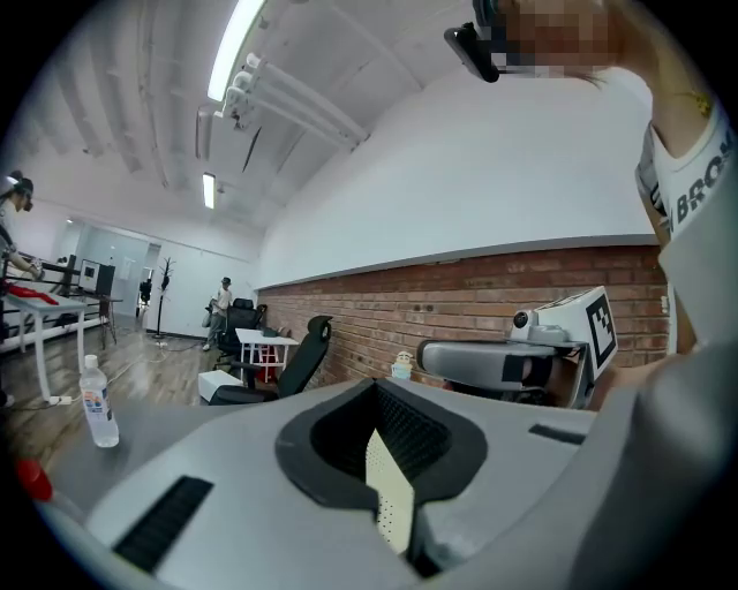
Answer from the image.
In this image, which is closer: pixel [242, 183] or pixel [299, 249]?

I'd say pixel [299, 249].

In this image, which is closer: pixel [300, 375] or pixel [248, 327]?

I'd say pixel [300, 375].

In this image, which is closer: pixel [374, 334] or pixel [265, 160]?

I'd say pixel [374, 334].

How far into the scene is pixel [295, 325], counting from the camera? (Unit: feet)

Maybe 6 ft.

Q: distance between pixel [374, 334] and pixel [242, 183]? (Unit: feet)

Just about 12 ft.

